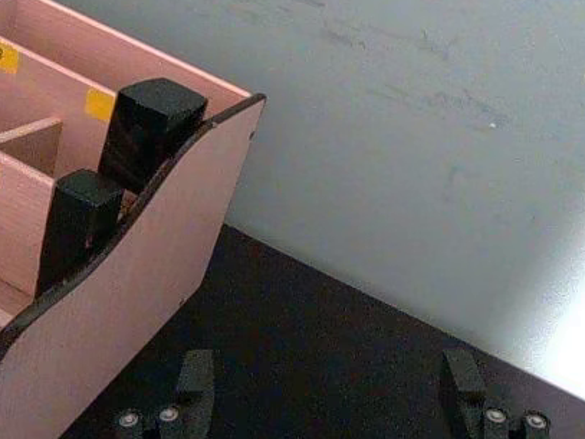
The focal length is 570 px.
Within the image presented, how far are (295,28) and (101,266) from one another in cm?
24.2

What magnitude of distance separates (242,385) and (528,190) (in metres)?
0.230

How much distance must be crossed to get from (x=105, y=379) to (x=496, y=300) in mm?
285

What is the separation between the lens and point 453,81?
1.215 ft

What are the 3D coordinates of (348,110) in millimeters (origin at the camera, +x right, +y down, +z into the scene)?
(40, -78, 399)

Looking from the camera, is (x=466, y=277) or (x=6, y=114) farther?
(x=466, y=277)

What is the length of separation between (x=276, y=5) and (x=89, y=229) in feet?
0.795

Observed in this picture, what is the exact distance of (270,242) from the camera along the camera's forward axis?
0.463 meters

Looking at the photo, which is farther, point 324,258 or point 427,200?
point 324,258

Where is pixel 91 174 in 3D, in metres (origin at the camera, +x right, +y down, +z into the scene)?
(-0.076, -0.017, 0.214)

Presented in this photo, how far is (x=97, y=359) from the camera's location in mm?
256

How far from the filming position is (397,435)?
32.9cm

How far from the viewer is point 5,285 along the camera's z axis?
0.258m

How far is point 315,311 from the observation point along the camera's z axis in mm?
396

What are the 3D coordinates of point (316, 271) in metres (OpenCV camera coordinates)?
(0.019, 0.039, 0.437)

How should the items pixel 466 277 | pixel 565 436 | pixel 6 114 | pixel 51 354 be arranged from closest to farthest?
pixel 51 354 < pixel 6 114 < pixel 565 436 < pixel 466 277

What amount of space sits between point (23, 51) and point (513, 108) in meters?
0.294

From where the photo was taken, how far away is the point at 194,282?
0.358 m

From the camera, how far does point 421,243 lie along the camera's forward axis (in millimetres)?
425

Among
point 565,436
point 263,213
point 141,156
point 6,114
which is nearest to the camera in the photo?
point 141,156

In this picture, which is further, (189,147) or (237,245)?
(237,245)

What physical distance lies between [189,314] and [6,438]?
0.152 m

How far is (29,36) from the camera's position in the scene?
337 mm
